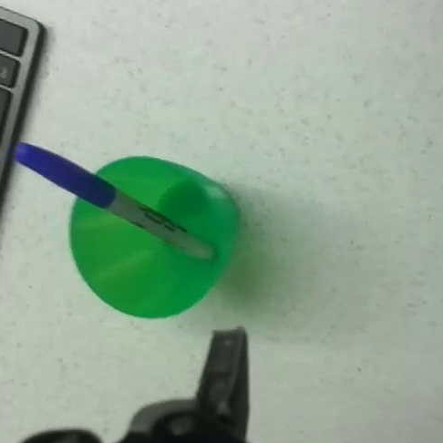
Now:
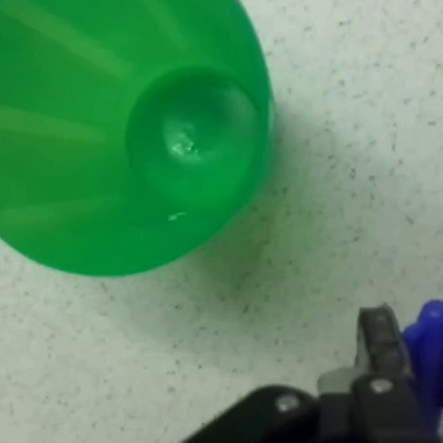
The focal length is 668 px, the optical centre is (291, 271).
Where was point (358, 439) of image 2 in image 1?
on the gripper
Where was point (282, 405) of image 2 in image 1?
on the gripper
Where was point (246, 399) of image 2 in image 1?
on the gripper
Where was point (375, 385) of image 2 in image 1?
on the gripper
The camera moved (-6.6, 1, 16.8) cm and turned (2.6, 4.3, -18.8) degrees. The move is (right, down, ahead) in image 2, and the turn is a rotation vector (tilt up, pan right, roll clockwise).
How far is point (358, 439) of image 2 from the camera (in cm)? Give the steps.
Match in image 1: it moves with the camera, so can't triangulate
Depth by eye ≈ 10.8 cm
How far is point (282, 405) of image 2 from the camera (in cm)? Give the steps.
Match in image 1: it moves with the camera, so can't triangulate
Depth by eye ≈ 12.0 cm
